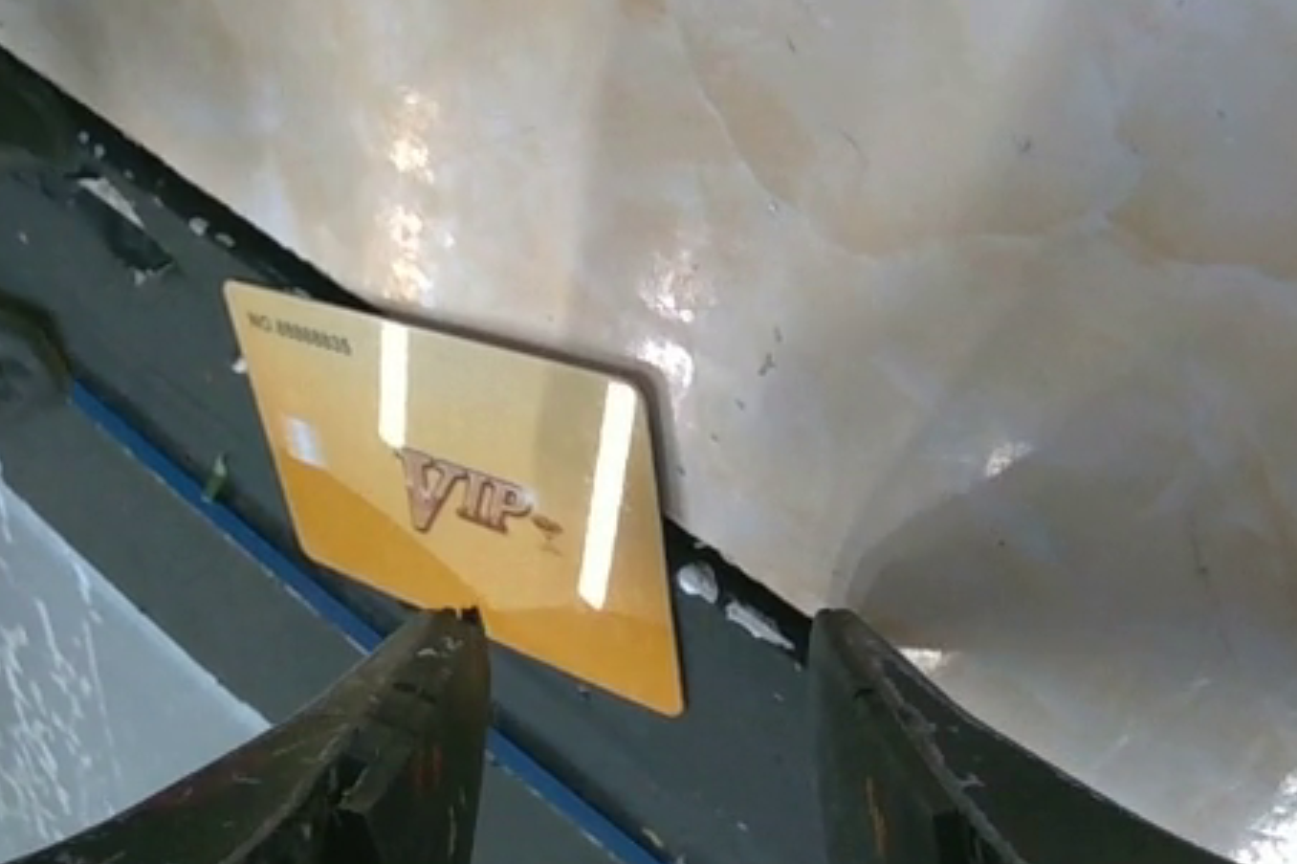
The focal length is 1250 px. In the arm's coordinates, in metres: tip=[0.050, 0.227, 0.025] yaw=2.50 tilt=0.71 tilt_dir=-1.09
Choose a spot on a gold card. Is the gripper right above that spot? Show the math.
Gold card: pixel (463, 449)
Where the gripper would land: (721, 558)
Offset right in the image ~ -0.044 m
Offset up in the image ~ 0.001 m
Image right, in the arm's axes = (cos(yaw), sin(yaw)) = (cos(2.50), sin(2.50)) = (-0.801, 0.598)
Image up, in the arm's axes = (-sin(yaw), cos(yaw)) = (-0.598, -0.801)
Move = offset right * image right + offset up * image up = -0.044 * (-0.801, 0.598) + 0.001 * (-0.598, -0.801) = (0.035, -0.027) m
Goal = tip + move = (0.050, 0.227) + (0.035, -0.027) = (0.085, 0.200) m
Distance to move = sqrt(0.035**2 + (-0.027)**2) = 0.044 m
Lined up (within 0.02 m)? 0.044 >= 0.02, so no
